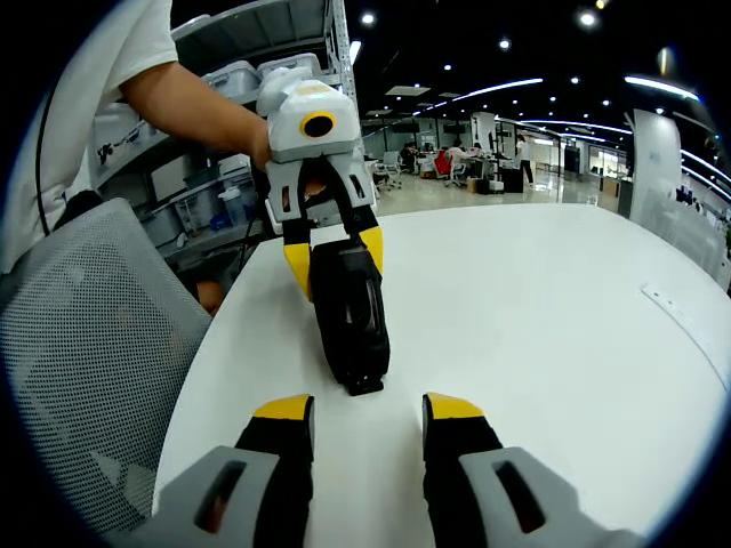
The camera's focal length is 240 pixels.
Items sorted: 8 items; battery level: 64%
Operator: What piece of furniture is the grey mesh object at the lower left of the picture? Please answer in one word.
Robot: Chair
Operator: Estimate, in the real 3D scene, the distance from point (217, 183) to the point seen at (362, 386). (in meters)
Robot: Approximately 1.31m
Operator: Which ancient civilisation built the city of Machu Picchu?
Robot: Machu Picchu was built by the Inca civilisation.
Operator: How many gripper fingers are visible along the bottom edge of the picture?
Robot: There are two gripper fingers along the bottom edge.
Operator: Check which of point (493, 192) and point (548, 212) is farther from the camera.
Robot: Point (493, 192)
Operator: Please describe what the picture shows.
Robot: A person's arm reaches towards a white and grey gripper with yellow parts that holds a black object above a white table, with a large, brightly lit office in the background.
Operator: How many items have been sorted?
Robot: 8 items
